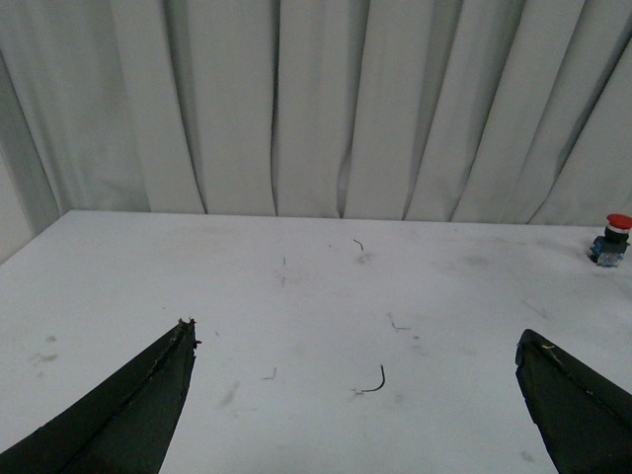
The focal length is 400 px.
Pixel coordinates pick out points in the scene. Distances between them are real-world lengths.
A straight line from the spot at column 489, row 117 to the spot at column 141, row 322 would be 0.550 metres long.
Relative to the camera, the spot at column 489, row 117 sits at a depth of 0.575 metres.
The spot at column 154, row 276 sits 0.540 metres from the camera.
